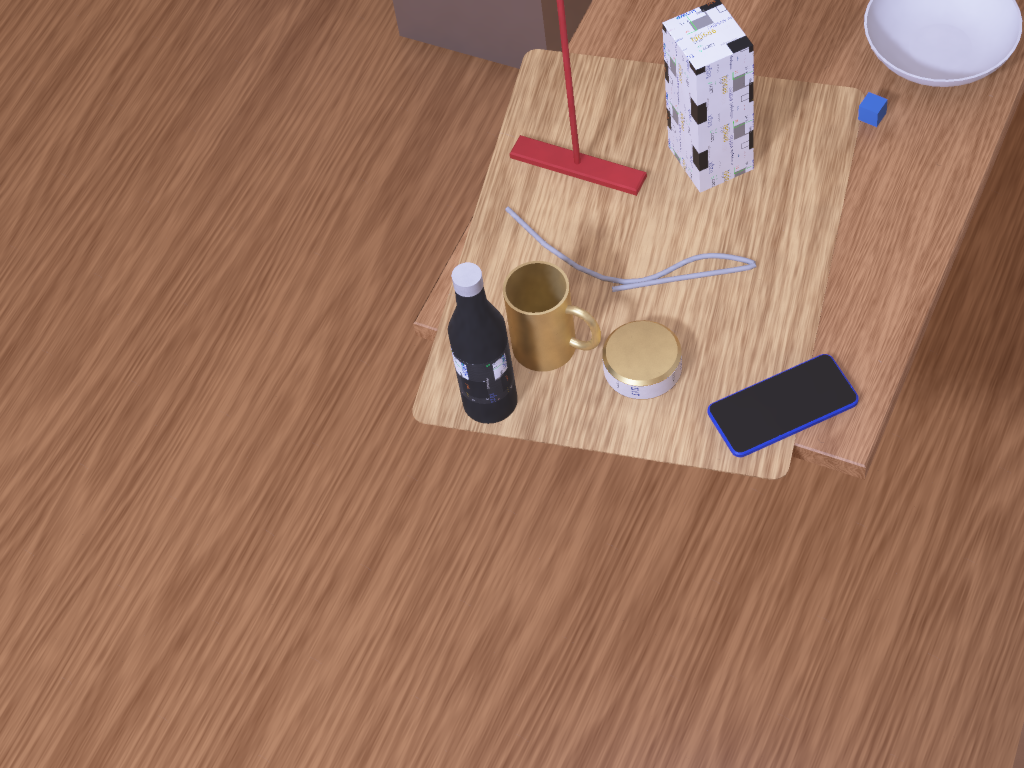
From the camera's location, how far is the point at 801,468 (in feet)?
10.035

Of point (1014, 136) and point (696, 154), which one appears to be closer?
point (696, 154)

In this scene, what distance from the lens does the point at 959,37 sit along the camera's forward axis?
101.28 inches

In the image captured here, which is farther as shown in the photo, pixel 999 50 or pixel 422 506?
pixel 422 506

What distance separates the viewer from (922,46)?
101.19 inches

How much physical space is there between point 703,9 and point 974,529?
0.970 m

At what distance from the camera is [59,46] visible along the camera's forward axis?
11.931ft

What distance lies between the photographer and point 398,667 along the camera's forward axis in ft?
9.669

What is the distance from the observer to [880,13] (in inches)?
101.40

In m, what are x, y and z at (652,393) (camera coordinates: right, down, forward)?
(0.150, 0.010, 2.325)

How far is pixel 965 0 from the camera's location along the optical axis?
258.6 centimetres

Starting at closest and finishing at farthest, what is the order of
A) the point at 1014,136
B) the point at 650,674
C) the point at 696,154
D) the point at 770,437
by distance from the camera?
1. the point at 770,437
2. the point at 696,154
3. the point at 650,674
4. the point at 1014,136

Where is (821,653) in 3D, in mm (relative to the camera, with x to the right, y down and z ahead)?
(412, 359, 2900)

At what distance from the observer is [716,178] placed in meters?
2.476

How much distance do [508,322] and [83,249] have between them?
1.259 metres

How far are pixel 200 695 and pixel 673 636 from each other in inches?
25.41

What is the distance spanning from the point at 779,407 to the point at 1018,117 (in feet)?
4.098
